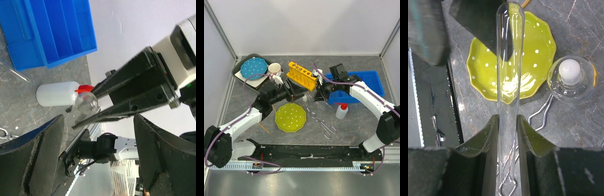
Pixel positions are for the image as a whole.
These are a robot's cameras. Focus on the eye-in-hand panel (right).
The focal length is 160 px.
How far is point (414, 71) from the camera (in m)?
0.46
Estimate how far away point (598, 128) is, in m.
0.28
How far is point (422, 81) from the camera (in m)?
0.44
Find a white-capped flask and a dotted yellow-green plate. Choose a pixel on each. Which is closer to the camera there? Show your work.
White-capped flask: at (571, 77), depth ≈ 20.8 cm
Dotted yellow-green plate: at (486, 77), depth ≈ 35.8 cm
Comparison: 20.8 < 35.8
Closer: white-capped flask
